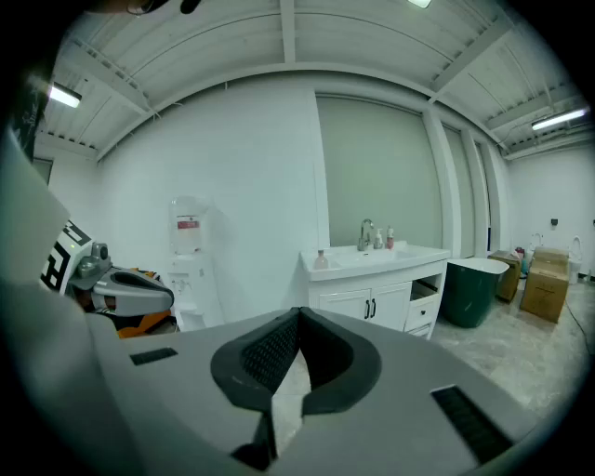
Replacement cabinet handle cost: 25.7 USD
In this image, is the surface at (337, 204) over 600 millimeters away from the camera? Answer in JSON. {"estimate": true}
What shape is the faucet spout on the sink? Curved, like a hook
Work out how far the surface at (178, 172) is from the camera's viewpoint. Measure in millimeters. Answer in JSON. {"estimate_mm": 1103}
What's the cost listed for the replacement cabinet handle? 25.7 USD
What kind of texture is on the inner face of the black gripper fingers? A small grid or mesh-like texture
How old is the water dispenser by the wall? Can't tell its age from the photo
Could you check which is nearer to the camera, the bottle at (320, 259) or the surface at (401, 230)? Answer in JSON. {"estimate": "bottle at (320, 259)"}
